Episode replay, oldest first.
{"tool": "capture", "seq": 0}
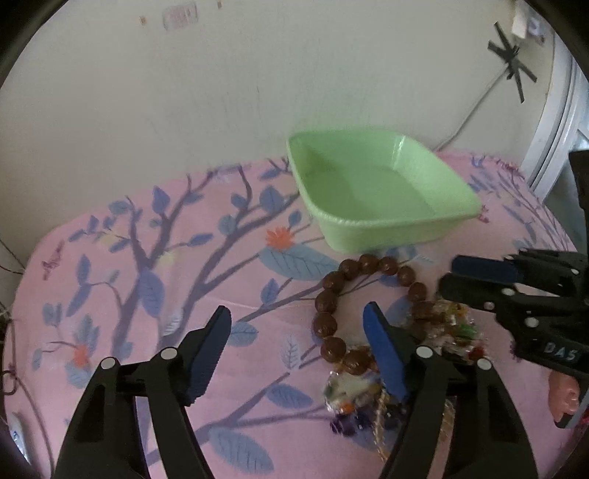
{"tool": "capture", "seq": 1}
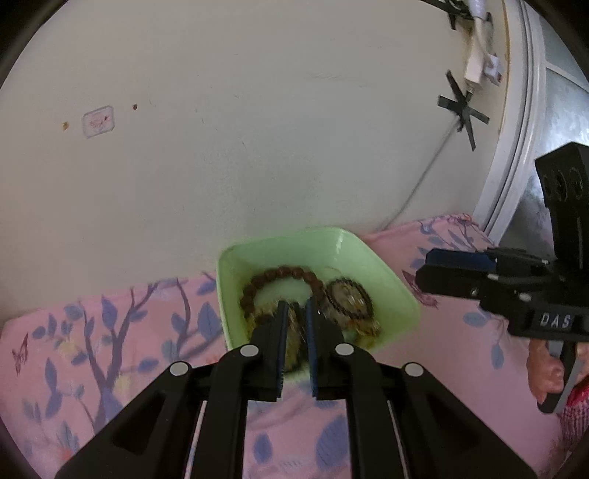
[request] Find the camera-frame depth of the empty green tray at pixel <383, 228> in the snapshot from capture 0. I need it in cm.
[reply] 15.2 cm
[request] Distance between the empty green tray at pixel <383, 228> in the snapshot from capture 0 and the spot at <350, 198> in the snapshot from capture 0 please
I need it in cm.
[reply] 9.6 cm
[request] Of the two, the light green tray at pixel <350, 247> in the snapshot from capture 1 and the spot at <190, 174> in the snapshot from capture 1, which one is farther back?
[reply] the light green tray at pixel <350, 247> in the snapshot from capture 1
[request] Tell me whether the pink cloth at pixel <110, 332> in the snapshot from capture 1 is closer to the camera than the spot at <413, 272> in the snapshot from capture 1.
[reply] yes
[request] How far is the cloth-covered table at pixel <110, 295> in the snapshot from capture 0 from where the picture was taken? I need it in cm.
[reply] 16.4 cm
